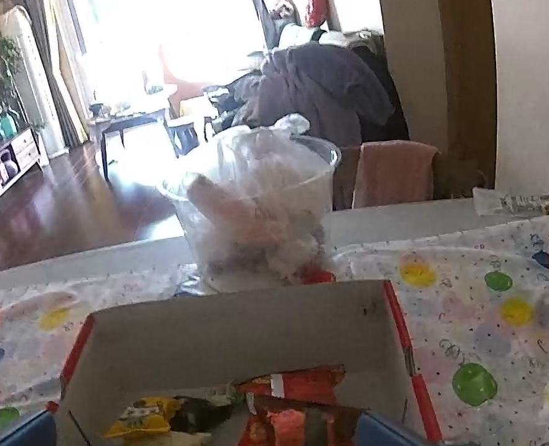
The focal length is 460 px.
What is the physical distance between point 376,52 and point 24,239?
2.519 metres

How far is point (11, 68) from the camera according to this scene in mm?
3981

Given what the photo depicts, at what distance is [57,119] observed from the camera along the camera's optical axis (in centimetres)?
456.7

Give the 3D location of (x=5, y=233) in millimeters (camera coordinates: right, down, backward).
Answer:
(-1992, 14, -3065)

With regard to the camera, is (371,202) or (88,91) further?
(88,91)

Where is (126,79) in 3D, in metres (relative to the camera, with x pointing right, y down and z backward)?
(-1.490, -1.554, -4.558)

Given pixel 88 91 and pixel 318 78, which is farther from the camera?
pixel 88 91

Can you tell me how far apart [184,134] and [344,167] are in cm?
339.8

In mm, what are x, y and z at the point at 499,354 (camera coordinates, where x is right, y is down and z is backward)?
(240, 125, -434)

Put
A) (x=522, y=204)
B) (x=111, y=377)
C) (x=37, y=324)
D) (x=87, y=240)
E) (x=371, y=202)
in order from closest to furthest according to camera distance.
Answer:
(x=111, y=377), (x=37, y=324), (x=522, y=204), (x=371, y=202), (x=87, y=240)

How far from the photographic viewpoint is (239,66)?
4.526 meters

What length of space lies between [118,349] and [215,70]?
178.83 inches

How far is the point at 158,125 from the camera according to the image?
13.064 feet

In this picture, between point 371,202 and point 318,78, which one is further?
point 318,78

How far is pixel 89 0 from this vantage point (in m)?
4.247

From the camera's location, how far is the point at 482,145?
2291 mm

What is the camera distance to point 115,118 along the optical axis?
343.1 centimetres

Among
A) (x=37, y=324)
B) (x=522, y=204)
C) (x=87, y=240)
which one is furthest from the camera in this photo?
(x=87, y=240)

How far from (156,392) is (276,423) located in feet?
0.651

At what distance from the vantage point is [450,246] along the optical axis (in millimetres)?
631

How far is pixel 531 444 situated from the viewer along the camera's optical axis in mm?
323

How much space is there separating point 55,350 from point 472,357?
49.9cm

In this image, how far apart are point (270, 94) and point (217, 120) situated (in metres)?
0.311
